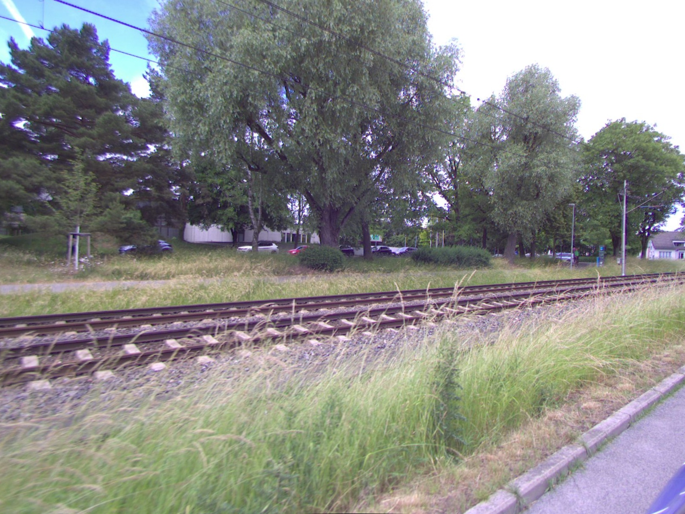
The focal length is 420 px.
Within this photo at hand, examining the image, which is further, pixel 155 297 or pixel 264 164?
pixel 264 164

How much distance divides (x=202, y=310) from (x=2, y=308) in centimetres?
520

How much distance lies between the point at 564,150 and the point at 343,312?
33.6 metres

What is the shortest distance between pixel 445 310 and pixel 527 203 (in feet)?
104

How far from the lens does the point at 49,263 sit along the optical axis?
828 inches

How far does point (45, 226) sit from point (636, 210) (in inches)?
2092

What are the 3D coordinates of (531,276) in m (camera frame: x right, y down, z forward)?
(12.40, 1.23, 27.51)

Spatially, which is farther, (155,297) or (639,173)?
(639,173)

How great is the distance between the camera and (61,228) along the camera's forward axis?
70.8 ft

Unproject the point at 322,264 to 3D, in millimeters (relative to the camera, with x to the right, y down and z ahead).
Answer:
(-1157, 438, 24472)

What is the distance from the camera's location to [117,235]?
77.7ft

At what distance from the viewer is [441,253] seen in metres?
32.0

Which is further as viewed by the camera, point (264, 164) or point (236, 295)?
point (264, 164)

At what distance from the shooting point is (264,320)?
8.86 metres

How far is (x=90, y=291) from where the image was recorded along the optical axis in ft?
44.2

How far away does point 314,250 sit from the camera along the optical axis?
80.0 ft

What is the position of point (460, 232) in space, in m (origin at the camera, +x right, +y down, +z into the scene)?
(12.03, -2.38, 42.94)

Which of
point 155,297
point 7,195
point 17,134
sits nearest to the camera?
point 155,297

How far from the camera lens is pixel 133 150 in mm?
25877

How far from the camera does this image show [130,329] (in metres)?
7.96

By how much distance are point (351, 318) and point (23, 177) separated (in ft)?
67.3

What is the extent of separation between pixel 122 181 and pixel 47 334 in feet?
57.7

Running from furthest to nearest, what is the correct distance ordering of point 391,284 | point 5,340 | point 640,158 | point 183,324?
point 640,158, point 391,284, point 183,324, point 5,340
